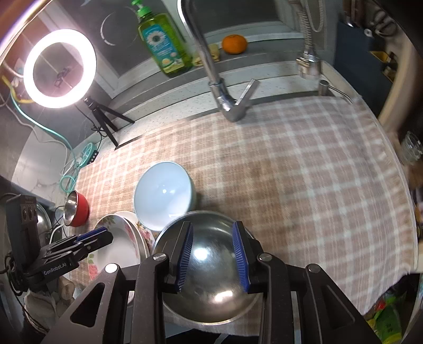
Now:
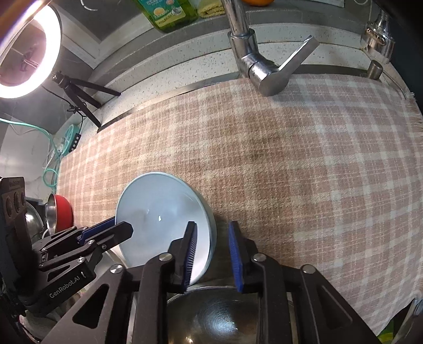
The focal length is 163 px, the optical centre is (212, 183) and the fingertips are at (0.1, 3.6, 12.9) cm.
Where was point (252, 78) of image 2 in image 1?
[223, 111]
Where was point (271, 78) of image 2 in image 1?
[233, 111]
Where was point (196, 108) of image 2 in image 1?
[189, 132]
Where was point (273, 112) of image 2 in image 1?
[235, 131]
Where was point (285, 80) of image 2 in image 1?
[243, 111]
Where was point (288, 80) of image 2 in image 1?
[245, 110]
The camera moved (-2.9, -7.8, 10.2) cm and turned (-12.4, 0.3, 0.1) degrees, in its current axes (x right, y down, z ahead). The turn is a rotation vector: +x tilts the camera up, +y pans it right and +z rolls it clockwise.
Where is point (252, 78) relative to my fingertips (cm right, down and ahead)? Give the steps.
In image 1: (223, 111)
Lens distortion: too large to triangulate
Estimated depth ≈ 16.7 cm
Right of the camera ≈ 5.0 cm
Down from the camera ≈ -13.0 cm
From the fingertips = (right, down, depth) − fingertips = (5.0, -13.0, 16.7) − (0.1, 3.6, 12.9) = (4.9, -16.6, 3.8) cm
Between the fingers? no
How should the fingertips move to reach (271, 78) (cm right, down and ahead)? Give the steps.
In image 1: (233, 111)
Lens distortion: too large to triangulate
Estimated depth ≈ 14.7 cm
Right of the camera ≈ 6.6 cm
Down from the camera ≈ -11.8 cm
From the fingertips = (right, down, depth) − fingertips = (6.6, -11.8, 14.7) − (0.1, 3.6, 12.9) = (6.5, -15.4, 1.8) cm
Between the fingers? no
